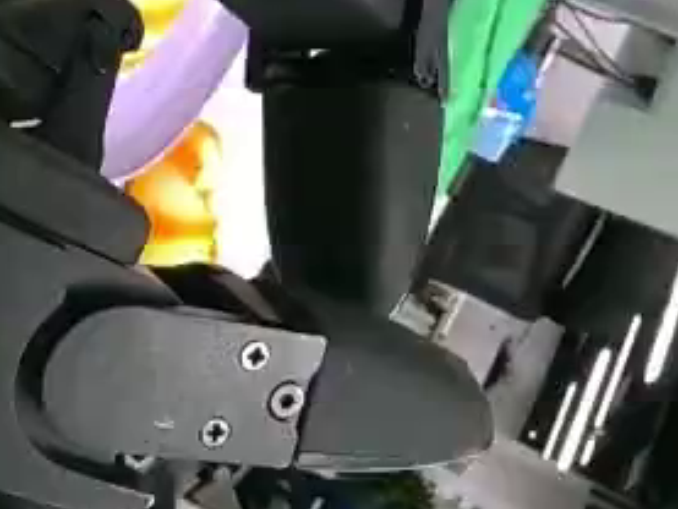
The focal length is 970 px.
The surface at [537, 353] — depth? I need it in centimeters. 494.9
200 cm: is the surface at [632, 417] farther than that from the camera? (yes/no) Yes.
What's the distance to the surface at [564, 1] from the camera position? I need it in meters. 1.252
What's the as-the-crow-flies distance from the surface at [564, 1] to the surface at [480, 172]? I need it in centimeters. 55.2
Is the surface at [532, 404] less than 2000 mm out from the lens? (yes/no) No.
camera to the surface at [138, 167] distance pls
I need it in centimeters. 39.6
